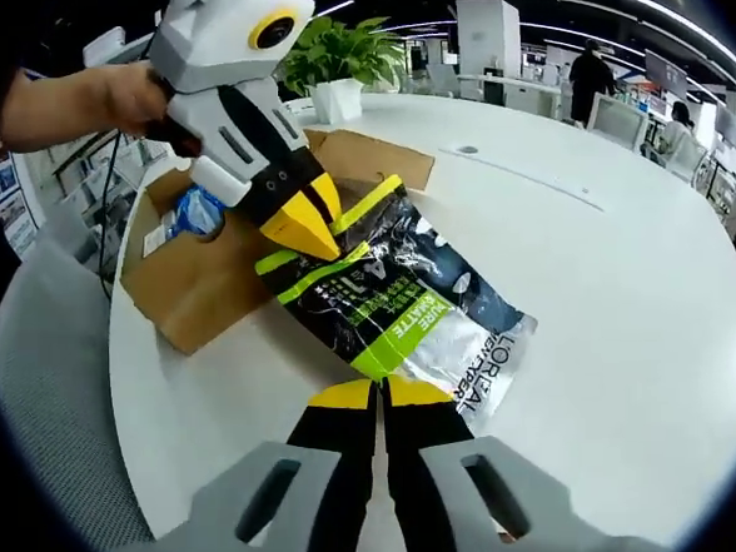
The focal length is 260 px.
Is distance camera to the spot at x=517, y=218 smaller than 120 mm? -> Nope.
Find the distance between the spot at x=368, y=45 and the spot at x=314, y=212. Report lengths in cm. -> 68.4 cm.
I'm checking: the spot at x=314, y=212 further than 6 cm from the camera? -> Yep.
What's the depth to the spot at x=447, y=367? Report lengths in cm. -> 13.6 cm.
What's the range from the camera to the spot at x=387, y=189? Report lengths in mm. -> 177 mm.
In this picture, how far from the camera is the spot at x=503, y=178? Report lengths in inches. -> 12.4 in.
